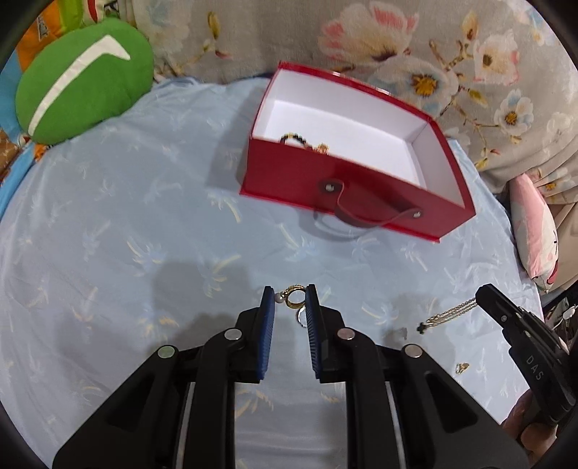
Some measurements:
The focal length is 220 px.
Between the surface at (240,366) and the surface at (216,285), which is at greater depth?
The surface at (216,285), it's more distant.

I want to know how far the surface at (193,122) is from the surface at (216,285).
They're about 289 mm apart.

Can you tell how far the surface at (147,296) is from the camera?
Estimated at 177 mm.

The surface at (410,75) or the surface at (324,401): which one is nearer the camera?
That would be the surface at (324,401).

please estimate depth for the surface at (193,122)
That's 325 mm.

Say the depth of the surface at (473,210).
Around 247 mm.

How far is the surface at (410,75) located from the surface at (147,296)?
They're about 606 mm apart.

